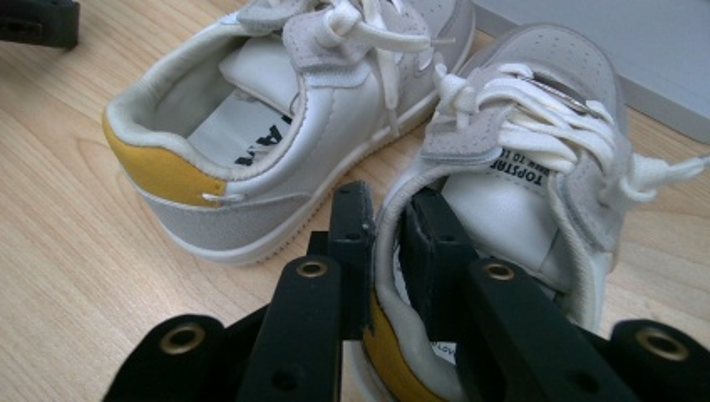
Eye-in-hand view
### I'd like the distance from the camera to the spot at pixel [535, 320].
57 millimeters, roughly.

### Is the spot at pixel [370, 153] less than 120 millimeters from the camera? (yes/no)
No

### does the spot at pixel [84, 30] exceed 100 millimeters in distance from the camera
(yes/no)
Yes

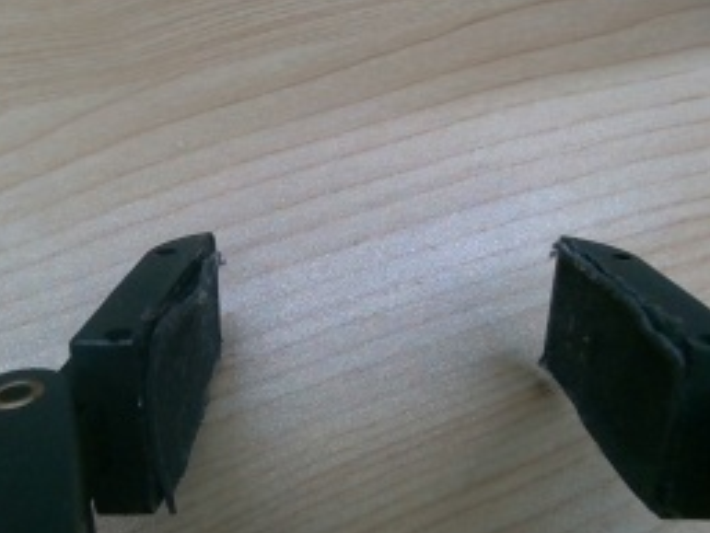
### I'd like the distance from the camera to the spot at pixel [250, 225].
120 millimeters, roughly.

### Is the spot at pixel [418, 131] less than 100 millimeters from the camera? (yes/no)
No

### does the spot at pixel [189, 341] exceed 100 millimeters in distance from the camera
(yes/no)
No

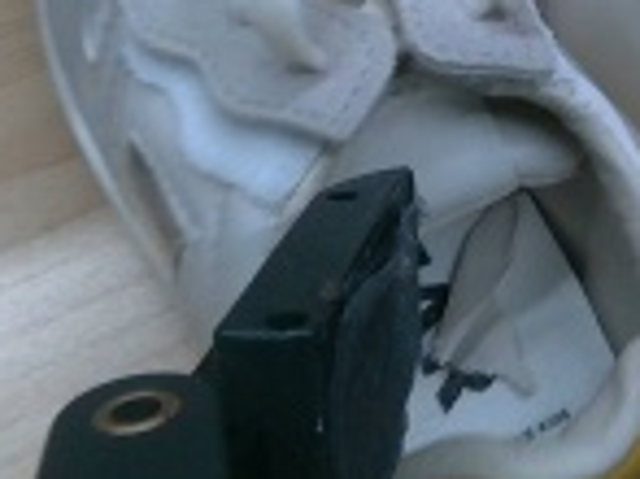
### I'd like the distance from the camera to the spot at pixel [472, 320].
147 millimeters, roughly.

### Is the spot at pixel [611, 132] less than 200 millimeters from the camera? (yes/no)
Yes

### does the spot at pixel [97, 185] exceed 350 millimeters in distance from the camera
(yes/no)
No

